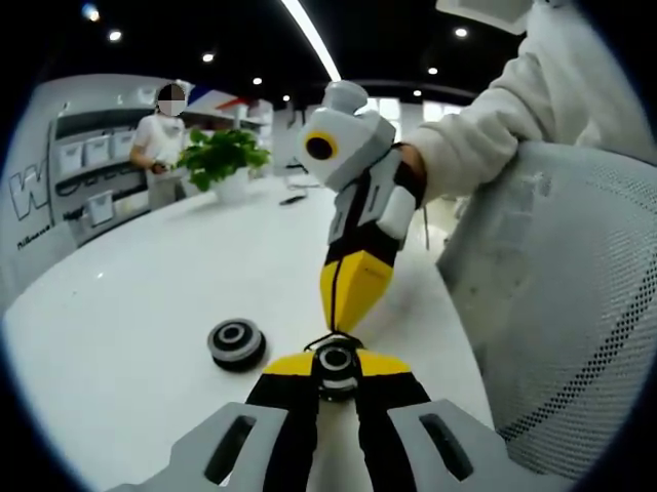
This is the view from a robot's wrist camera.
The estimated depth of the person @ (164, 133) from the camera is 38 inches.
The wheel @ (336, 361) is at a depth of 5 inches.
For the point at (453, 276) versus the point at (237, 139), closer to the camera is the point at (453, 276).
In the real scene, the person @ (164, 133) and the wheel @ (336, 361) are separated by 65 inches, point to point.
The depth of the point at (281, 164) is 189 inches.
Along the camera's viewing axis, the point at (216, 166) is 25 inches out.
